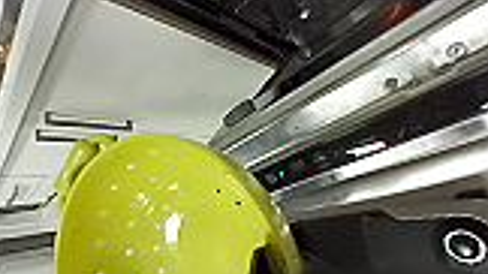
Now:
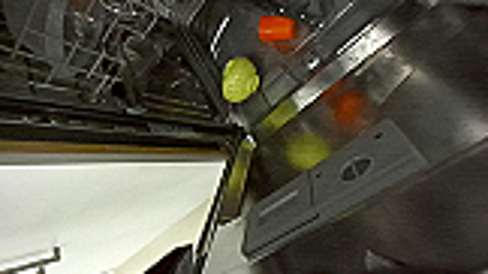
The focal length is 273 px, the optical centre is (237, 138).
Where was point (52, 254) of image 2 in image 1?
[125, 124]
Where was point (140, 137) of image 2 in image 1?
[212, 21]
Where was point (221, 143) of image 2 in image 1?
[276, 53]
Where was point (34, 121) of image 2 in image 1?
out of view
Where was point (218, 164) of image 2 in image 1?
[270, 70]
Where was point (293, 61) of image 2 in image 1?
out of view
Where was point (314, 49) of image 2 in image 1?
out of view
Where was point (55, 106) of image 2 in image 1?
out of view
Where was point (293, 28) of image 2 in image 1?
out of view
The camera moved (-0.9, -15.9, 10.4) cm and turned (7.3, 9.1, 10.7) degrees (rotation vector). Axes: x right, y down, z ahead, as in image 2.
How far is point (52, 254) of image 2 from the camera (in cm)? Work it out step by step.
In image 1: (125, 124)
Lens distortion: small
Corrected for the turn = (125, 124) rotated by (-7.3, -9.1, -10.7) degrees = (72, 186)
Disparity in y = 186 - 254 = -68 px
Pixels from centre = 186 - 138 = 48 px
Depth = (focal length · move down - pixels from centre · move ahead) / disparity = (273 · (-15.9) - 48 · 10.4) / (-68) = (-4340.7 - 499.2) / (-68) = -4839.9 / (-68) = 71.2 cm
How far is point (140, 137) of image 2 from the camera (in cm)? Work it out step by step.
In image 1: (212, 21)
Lens distortion: small
Corrected for the turn = (212, 21) rotated by (-7.3, -9.1, -10.7) degrees = (151, 68)
Disparity in y = 68 - 137 = -69 px
Pixels from centre = 68 - 138 = -70 px
Depth = (focal length · move down - pixels from centre · move ahead) / disparity = (273 · (-15.9) - (-70) · 10.4) / (-69) = (-4340.7 - (-728)) / (-69) = -3612.7 / (-69) = 52.4 cm
